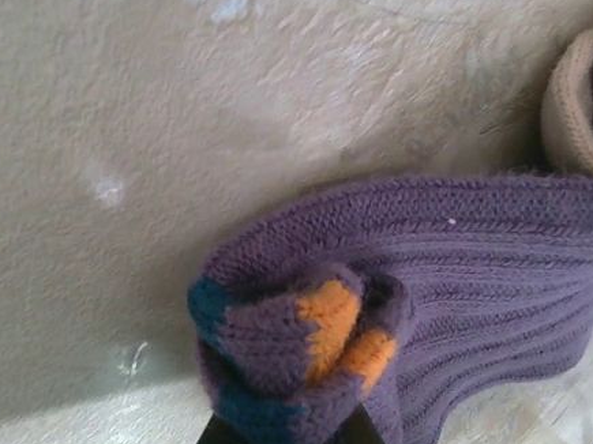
> At what distance from the camera does the spot at pixel (x=500, y=320) appear in cm?
Roughly 11.4 cm.
> What distance is the spot at pixel (x=284, y=177) from the camera at in cm?
Roughly 8.5 cm.
> Looking at this photo, what's the depth of the spot at pixel (x=400, y=266) in cm?
Roughly 9.1 cm.
> Along the viewing direction, how far away is the spot at pixel (x=533, y=313) in cm?
Roughly 11.7 cm.
> Figure out the depth difference between the spot at pixel (x=442, y=42) and the closer spot at pixel (x=12, y=185)
[cm]
Roughly 2.5 cm.
> From the camera, how far is the spot at pixel (x=128, y=277) in cm?
Roughly 7.9 cm.
> dist the spot at pixel (x=284, y=177) to the spot at pixel (x=533, y=313) in cm?
Roughly 6.8 cm.
> How far off is the spot at pixel (x=400, y=266) from the spot at pixel (x=12, y=185) in cm?
Roughly 6.0 cm.
